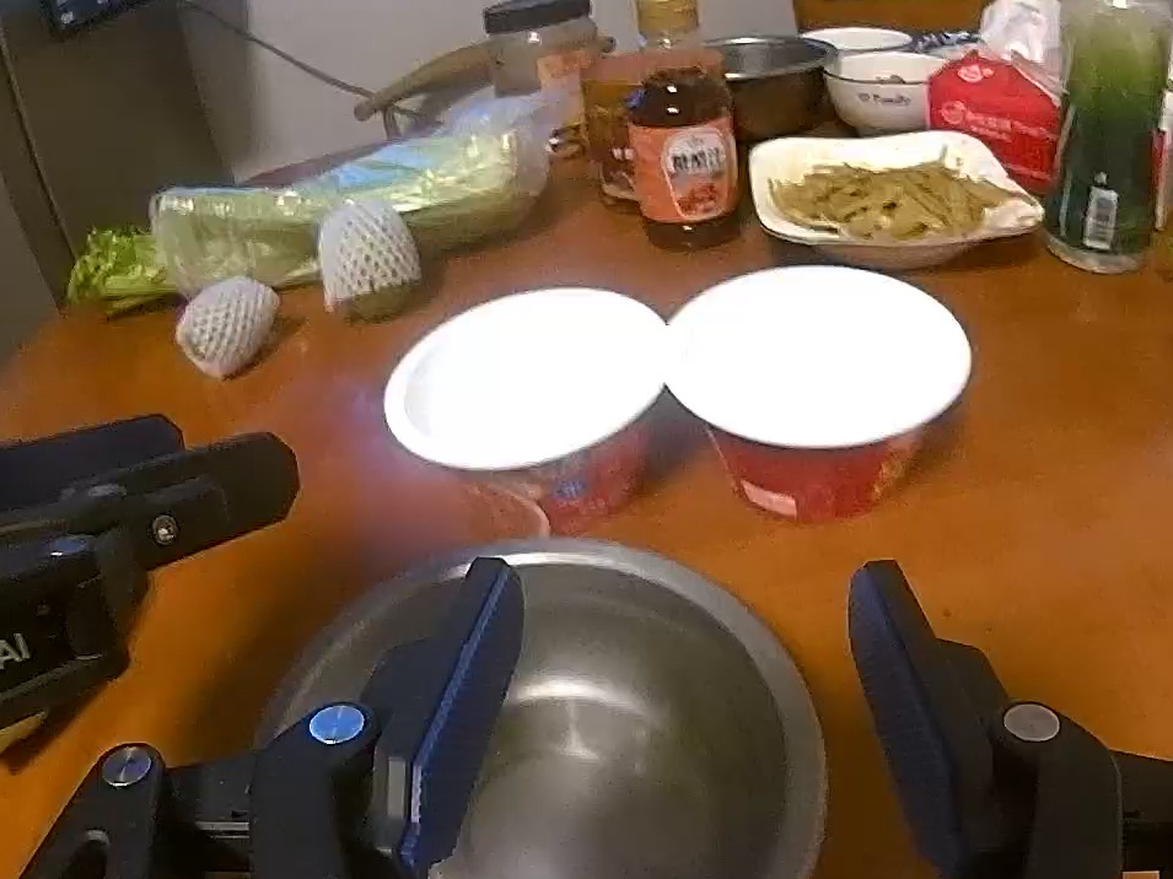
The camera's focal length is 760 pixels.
Question: With the gripper fingers opening to 130 mm, is the sauce bottle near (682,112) narrow enough to fit between them?
Answer: Yes.

Question: Is the steel bowl near (641,831) a place that the sauce bottle reaches by moving closer to the camera or farther from the camera?
Answer: Closer.

Question: Relative to where the steel bowl near (641,831) is in the frame, is the sauce bottle up or down?
Answer: Up.

